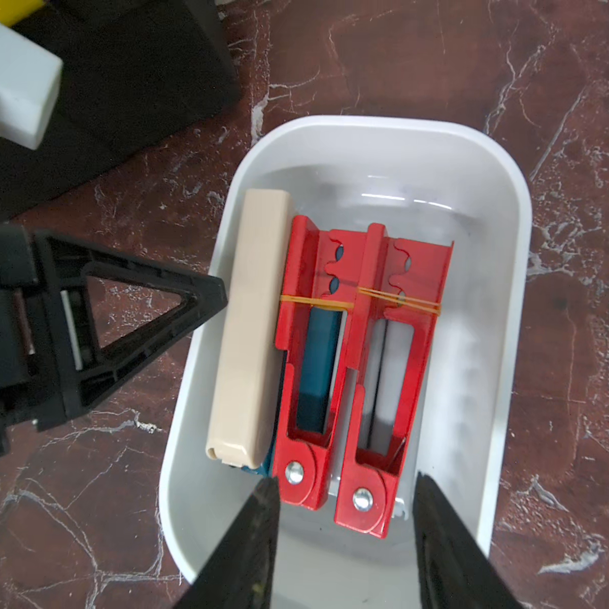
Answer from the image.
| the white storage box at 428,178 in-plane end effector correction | 53 mm to the right, 55 mm up |
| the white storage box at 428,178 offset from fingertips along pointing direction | 169 mm |
